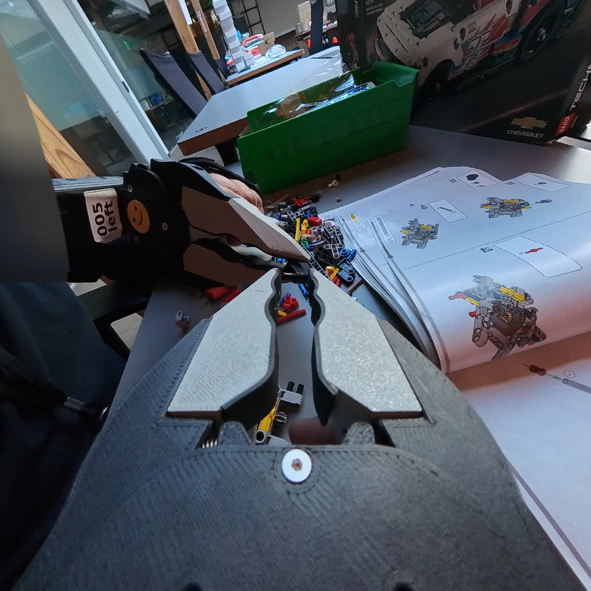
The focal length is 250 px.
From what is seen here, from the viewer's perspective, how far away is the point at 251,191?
25.0 centimetres

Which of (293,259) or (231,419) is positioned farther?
(293,259)

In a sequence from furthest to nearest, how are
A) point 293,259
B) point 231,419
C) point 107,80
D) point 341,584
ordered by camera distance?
1. point 107,80
2. point 293,259
3. point 231,419
4. point 341,584

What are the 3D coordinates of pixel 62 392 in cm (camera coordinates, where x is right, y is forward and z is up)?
(-20.5, 21.8, -8.5)

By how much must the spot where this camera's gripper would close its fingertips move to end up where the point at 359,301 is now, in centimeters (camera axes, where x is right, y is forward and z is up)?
(6.3, 8.8, -2.0)

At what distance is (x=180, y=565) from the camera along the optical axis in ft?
0.125

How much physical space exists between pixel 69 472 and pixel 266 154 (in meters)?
0.457

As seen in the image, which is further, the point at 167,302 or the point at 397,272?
the point at 167,302

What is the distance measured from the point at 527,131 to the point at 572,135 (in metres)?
0.052

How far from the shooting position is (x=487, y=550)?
0.131 feet

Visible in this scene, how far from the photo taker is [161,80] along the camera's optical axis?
0.927m

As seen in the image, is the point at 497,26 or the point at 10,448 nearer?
the point at 10,448

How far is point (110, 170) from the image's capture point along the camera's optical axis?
12.112ft

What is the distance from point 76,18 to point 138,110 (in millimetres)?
1072

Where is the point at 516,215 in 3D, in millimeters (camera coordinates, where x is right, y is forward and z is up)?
(207, 232, 75)

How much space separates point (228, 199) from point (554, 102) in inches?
16.03

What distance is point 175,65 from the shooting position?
1158 millimetres

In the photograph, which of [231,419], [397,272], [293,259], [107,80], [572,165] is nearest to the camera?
[231,419]

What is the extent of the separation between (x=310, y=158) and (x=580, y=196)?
340 millimetres

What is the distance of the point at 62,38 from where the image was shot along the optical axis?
2945mm

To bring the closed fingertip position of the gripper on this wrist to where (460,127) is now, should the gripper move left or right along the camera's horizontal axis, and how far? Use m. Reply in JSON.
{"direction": "right", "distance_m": 0.271}

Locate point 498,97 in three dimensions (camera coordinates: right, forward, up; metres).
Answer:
(0.279, 0.340, 0.272)

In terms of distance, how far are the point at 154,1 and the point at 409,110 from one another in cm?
720.8

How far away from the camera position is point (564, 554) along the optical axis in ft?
0.355

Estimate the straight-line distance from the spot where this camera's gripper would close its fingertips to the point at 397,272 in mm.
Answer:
116

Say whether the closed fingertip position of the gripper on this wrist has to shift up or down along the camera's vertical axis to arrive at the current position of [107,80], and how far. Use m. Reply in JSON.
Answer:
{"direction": "up", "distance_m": 3.079}

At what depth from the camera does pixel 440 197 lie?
31.0 cm
